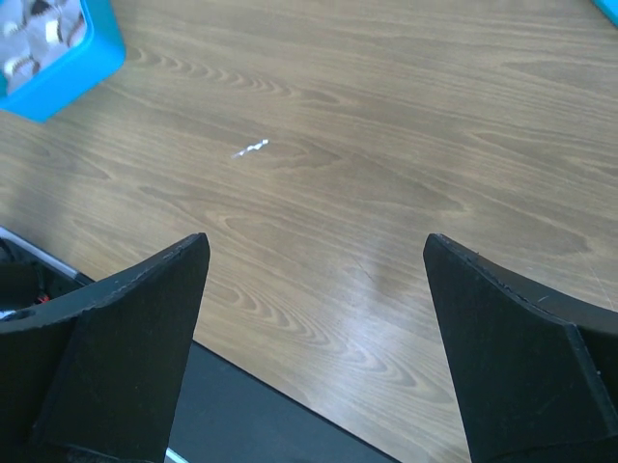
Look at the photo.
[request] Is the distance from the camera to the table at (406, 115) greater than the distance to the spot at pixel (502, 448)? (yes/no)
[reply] yes
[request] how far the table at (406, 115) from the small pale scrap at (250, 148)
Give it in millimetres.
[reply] ~185 mm
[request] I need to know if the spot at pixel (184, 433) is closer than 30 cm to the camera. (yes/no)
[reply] no
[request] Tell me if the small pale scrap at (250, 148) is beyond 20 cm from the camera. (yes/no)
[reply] yes
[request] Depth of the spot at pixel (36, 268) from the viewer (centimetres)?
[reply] ~50.9 cm
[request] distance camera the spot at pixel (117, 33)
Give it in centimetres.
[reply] ~53.2 cm
